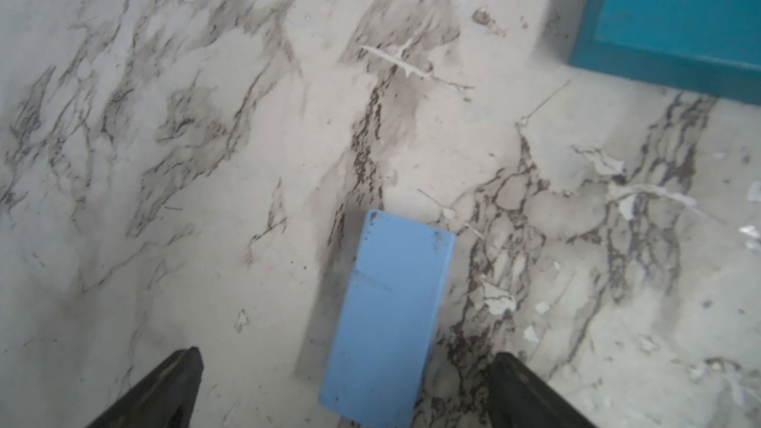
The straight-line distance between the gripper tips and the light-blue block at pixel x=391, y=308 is 0.02 metres.
